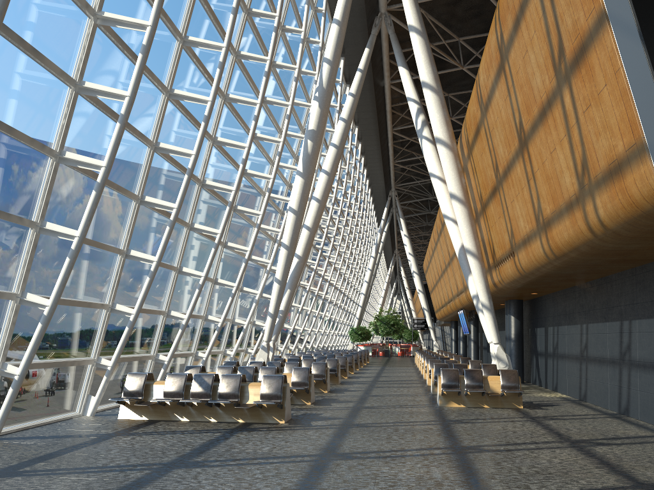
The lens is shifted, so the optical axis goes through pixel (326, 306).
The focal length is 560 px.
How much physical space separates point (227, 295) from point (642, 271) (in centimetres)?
1195

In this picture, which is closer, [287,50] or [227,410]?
[227,410]

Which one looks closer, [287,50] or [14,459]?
[14,459]

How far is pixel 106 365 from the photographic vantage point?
11159 millimetres

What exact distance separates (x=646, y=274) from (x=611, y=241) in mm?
2838

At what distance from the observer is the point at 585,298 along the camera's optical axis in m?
14.3

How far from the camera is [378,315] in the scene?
51092 millimetres

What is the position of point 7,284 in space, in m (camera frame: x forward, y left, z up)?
(8.32, 4.72, 0.32)

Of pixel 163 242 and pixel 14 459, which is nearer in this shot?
pixel 14 459

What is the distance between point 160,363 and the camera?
14.5 m

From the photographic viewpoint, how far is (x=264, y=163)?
18.6 meters

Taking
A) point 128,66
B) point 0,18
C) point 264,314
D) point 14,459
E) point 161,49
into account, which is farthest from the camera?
point 264,314

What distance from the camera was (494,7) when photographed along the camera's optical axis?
2694cm

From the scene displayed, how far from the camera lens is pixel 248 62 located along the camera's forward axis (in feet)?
49.5

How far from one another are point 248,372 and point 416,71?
25.1 meters

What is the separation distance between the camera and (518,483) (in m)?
6.15

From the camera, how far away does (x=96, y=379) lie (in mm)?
11511

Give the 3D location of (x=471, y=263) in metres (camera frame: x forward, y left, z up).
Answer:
(17.19, -4.42, 1.29)

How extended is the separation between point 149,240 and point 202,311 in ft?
14.9

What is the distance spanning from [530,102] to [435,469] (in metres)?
6.68

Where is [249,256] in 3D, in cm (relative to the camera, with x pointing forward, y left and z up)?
(1645, 227, 146)

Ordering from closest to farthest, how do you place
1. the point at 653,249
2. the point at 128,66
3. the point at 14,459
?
the point at 14,459, the point at 653,249, the point at 128,66

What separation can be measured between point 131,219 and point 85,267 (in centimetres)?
159
